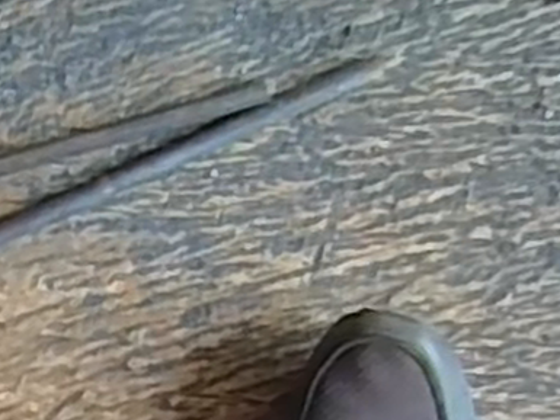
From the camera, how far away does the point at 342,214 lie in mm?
569

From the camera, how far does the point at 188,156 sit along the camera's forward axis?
21.73 inches

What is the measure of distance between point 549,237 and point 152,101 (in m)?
0.217

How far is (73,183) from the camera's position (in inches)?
21.37

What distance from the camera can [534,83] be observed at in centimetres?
58.6

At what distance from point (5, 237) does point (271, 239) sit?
13.8 centimetres

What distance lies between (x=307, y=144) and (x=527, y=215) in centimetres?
11.9

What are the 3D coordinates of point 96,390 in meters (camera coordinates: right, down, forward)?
(-0.095, 0.094, 0.546)

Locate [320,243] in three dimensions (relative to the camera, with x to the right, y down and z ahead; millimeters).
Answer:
(20, 18, 565)

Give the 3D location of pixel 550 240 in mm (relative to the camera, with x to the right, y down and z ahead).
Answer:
(136, 16, 584)

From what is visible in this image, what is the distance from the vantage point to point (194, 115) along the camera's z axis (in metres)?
0.549

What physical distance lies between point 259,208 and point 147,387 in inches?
4.31

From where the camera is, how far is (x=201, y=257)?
55.6 centimetres

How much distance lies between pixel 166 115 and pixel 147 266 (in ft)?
0.258

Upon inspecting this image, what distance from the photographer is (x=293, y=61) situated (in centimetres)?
56.4

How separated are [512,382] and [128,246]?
0.692 feet

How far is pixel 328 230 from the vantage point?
0.566 meters

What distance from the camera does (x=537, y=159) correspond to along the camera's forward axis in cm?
58.5
